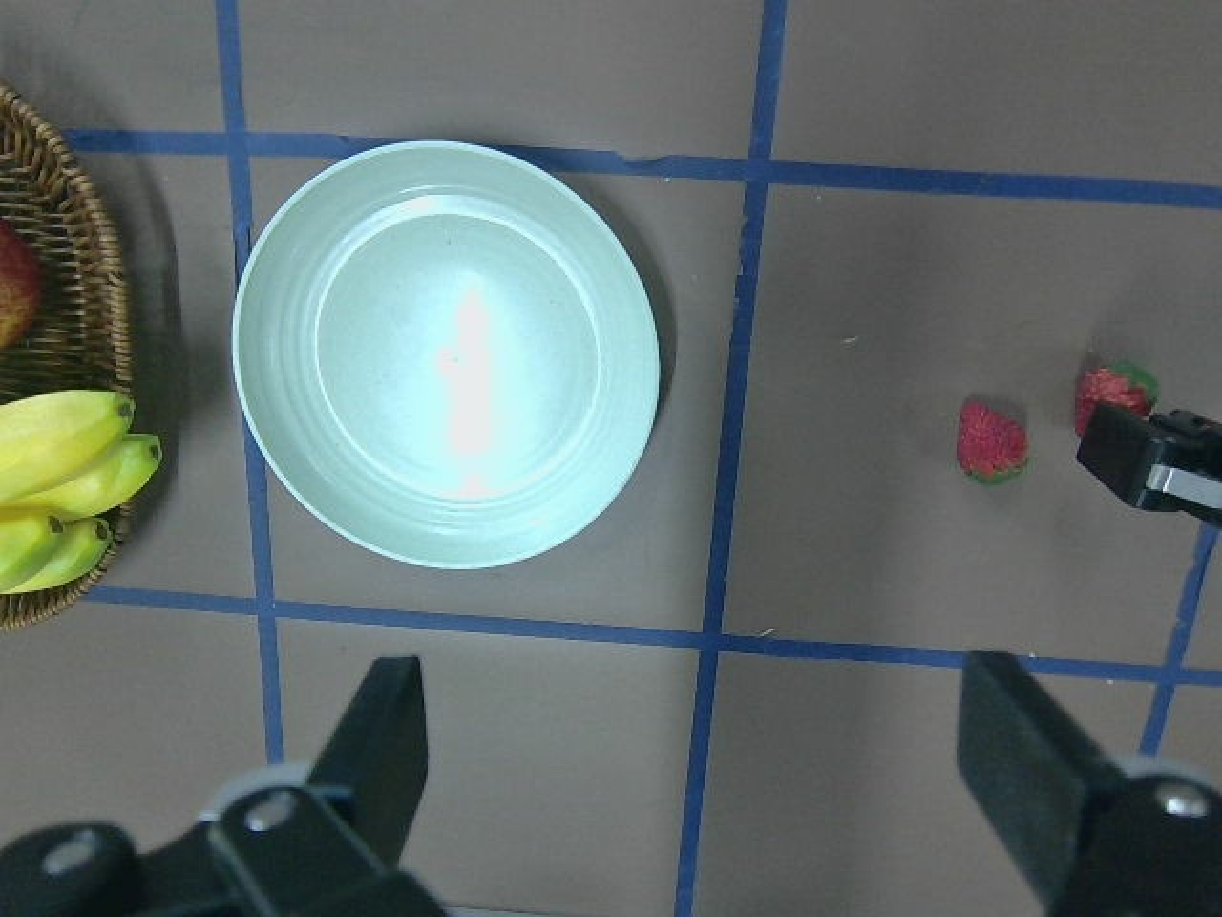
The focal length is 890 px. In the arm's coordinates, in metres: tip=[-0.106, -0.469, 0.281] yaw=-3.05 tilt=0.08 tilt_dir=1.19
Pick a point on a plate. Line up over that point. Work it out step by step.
Plate: pixel (447, 335)
Going straight down, the gripper lands at: (683, 376)
Gap right in the image ≈ -0.111 m
Gap up in the image ≈ 0.022 m
Image right, in the arm's axes = (cos(yaw), sin(yaw)) = (cos(-3.05), sin(-3.05)) = (-0.996, -0.091)
Image up, in the arm's axes = (-sin(yaw), cos(yaw)) = (0.091, -0.996)
Move = gap right · image right + gap up · image up = -0.111 · (-0.996, -0.091) + 0.022 · (0.091, -0.996) = (0.113, -0.012) m
New position = tip + move = (-0.106, -0.469) + (0.113, -0.012) = (0.007, -0.481) m
Length of the move = √(0.113² + (-0.012)²) = 0.114 m
Lined up before moving (within 0.02 m)? 0.114 ≥ 0.02, so no
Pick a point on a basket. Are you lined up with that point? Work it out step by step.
Basket: pixel (79, 342)
Going straight down, the gripper lands at: (683, 376)
Gap right in the image ≈ -0.291 m
Gap up in the image ≈ 0.022 m
Image right, in the arm's axes = (cos(yaw), sin(yaw)) = (cos(-3.05), sin(-3.05)) = (-0.996, -0.091)
Image up, in the arm's axes = (-sin(yaw), cos(yaw)) = (0.091, -0.996)
Move = gap right · image right + gap up · image up = -0.291 · (-0.996, -0.091) + 0.022 · (0.091, -0.996) = (0.292, 0.005) m
New position = tip + move = (-0.106, -0.469) + (0.292, 0.005) = (0.186, -0.464) m
Length of the move = √(0.292² + 0.005²) = 0.292 m
Lined up (within 0.02 m)? 0.292 ≥ 0.02, so no
